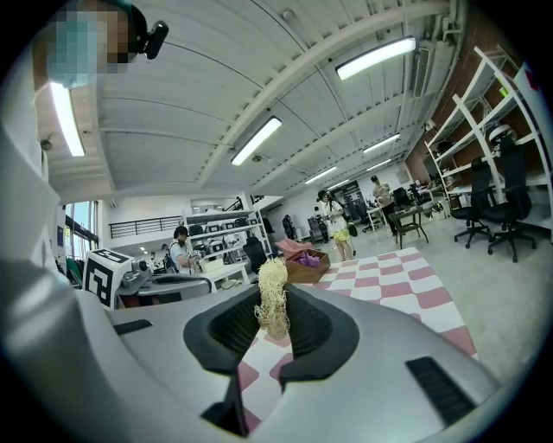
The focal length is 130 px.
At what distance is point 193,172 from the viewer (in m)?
2.690

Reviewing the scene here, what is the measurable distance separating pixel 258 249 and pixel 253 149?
2136 millimetres

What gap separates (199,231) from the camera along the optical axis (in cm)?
250.3

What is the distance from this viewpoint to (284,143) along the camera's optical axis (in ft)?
9.087

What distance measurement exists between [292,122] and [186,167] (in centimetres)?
239.1

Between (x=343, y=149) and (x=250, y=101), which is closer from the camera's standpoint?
(x=250, y=101)

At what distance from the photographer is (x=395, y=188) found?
427.1 cm

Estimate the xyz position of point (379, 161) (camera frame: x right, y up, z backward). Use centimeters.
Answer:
(443.6, 246.4, -439.4)

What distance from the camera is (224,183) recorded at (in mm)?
3761

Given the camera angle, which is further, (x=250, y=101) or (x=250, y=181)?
(x=250, y=181)

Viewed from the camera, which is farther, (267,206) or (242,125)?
(267,206)

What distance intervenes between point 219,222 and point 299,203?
3.215 metres

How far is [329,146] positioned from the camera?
130.75 inches

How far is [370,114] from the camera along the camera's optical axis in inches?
79.58

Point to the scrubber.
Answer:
[272, 299]

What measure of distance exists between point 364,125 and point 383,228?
10.923 ft

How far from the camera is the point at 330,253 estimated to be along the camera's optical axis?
348.0cm

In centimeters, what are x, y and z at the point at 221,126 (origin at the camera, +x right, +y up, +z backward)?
(-87.9, 152.9, -180.3)
